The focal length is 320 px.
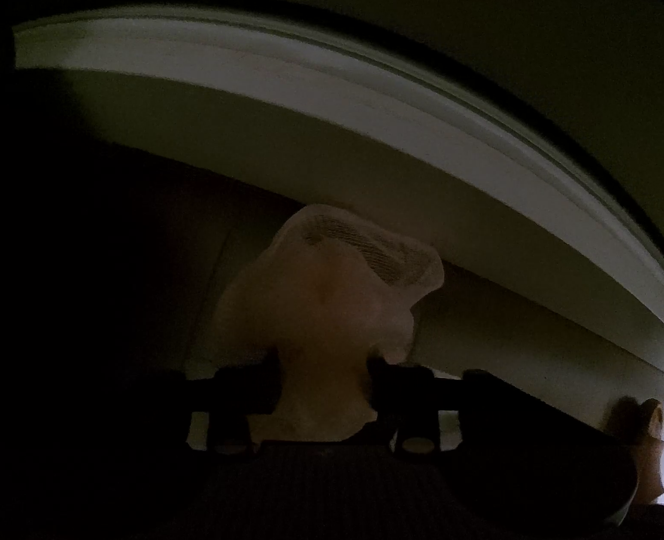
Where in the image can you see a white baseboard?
[284,87]

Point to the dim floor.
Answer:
(520, 332)

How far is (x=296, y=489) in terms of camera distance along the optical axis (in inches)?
1.96

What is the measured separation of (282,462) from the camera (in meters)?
0.057

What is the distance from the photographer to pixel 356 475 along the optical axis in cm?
5.4

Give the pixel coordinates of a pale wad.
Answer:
[328,298]

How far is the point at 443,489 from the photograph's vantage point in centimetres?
4.8

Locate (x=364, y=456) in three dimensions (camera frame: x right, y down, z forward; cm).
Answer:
(0.7, 3.9, 6.0)

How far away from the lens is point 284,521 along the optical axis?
41mm

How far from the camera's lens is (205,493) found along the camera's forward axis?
0.046 meters

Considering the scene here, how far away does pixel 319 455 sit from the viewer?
60 millimetres

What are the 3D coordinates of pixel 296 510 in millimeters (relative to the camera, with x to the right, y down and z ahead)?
(-6, 42, 45)

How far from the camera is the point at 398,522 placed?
0.041 m
